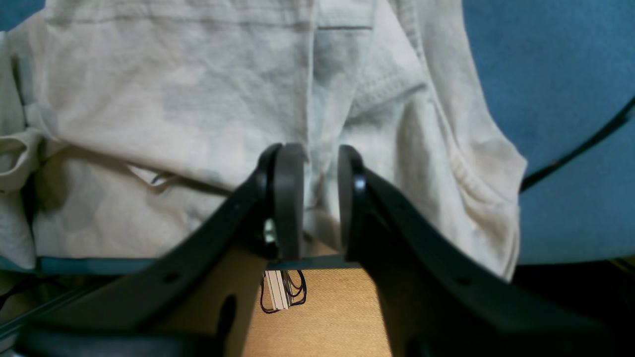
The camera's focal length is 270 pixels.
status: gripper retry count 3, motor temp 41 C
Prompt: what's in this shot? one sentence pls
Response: A black two-fingered gripper is over crumpled light grey fabric spread on a blue surface, with a wooden floor and some cable visible below.

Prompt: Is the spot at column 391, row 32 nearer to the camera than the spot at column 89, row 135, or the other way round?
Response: The spot at column 391, row 32.

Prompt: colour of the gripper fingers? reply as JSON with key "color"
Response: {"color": "black"}

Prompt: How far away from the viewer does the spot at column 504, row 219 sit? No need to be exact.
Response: 5 in.

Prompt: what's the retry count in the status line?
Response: 3 retries

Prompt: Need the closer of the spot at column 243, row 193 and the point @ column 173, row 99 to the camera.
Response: The spot at column 243, row 193.

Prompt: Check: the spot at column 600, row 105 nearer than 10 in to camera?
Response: Yes.

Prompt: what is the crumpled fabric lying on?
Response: a blue surface

